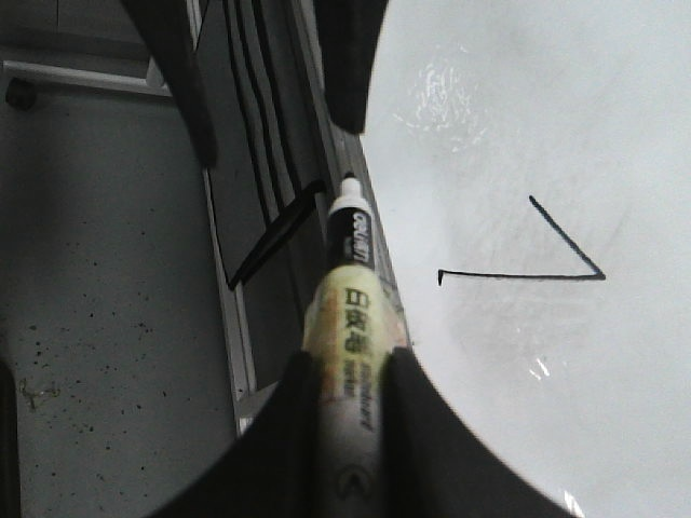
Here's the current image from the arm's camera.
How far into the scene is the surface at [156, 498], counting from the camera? 971 mm.
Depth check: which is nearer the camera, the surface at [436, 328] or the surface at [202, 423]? The surface at [436, 328].
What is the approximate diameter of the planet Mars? About 6,780 kilometres
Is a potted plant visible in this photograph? No, there is no potted plant visible in the photograph.
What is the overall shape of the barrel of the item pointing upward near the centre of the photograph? The barrel is long and roughly cylindrical.
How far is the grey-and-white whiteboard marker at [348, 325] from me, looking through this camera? 113 mm.
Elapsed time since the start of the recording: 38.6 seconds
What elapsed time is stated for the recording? The stated elapsed time is 38.6 seconds.
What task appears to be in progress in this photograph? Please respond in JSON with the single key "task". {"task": "drawing lines on a whiteboard with a marker"}
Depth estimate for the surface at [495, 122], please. 328 mm.
